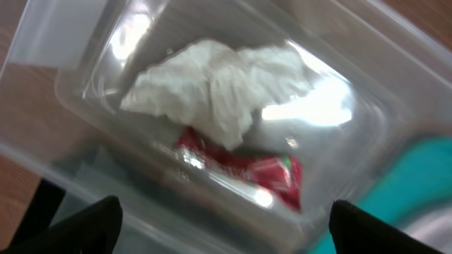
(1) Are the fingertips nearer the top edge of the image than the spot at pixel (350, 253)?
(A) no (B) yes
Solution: (B)
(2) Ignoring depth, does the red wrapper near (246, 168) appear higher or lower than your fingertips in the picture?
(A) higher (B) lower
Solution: (A)
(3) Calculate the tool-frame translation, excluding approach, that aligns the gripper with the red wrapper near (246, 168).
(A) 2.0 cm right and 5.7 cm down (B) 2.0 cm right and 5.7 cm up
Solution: (A)
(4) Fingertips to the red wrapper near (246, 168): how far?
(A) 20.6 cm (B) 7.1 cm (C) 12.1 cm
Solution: (C)
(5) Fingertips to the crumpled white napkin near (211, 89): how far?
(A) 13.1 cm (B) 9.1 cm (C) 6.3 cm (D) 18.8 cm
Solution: (A)
